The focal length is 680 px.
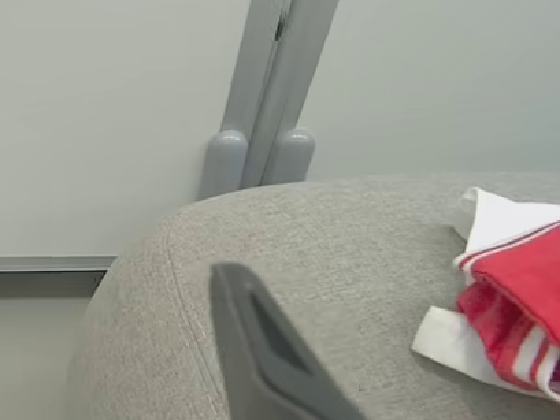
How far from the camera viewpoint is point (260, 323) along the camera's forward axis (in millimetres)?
98

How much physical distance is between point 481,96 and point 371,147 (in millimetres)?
108

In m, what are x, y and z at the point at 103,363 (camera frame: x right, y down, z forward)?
(-0.089, 0.081, 0.342)

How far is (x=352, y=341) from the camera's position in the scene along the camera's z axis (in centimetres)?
29.6

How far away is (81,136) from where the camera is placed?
1.989 feet

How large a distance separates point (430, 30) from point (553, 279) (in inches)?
18.29

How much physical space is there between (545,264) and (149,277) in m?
0.17

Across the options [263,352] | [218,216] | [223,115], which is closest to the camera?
[263,352]

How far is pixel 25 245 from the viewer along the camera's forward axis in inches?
25.76

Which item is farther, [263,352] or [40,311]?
[40,311]

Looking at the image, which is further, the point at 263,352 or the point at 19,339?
the point at 19,339

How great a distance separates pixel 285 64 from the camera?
0.65 metres

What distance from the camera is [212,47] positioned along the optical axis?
0.61 m

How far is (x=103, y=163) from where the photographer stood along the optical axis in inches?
24.85

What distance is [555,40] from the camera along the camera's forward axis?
73.1 centimetres

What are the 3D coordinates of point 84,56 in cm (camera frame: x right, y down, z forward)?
(-16.2, -13.3, 56.3)

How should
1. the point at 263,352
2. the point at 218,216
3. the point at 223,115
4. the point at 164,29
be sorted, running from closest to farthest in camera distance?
the point at 263,352 < the point at 218,216 < the point at 164,29 < the point at 223,115

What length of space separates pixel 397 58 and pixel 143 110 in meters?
0.24

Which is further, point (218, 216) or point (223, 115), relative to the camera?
point (223, 115)

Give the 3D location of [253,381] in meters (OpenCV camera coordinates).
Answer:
(-0.003, 0.022, 0.088)

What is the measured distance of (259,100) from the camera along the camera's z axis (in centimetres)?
65.9

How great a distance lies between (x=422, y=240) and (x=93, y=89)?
34.1cm

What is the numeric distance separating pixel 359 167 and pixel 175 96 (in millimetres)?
219
